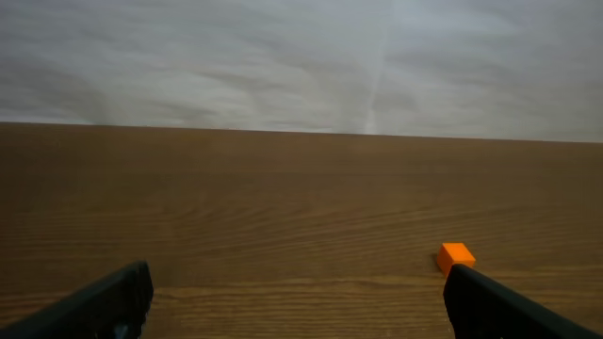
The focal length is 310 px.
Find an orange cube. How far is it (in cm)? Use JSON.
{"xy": [455, 254], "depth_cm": 32.9}
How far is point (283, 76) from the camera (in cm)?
58.5
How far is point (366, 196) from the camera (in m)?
0.460
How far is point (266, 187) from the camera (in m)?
0.455
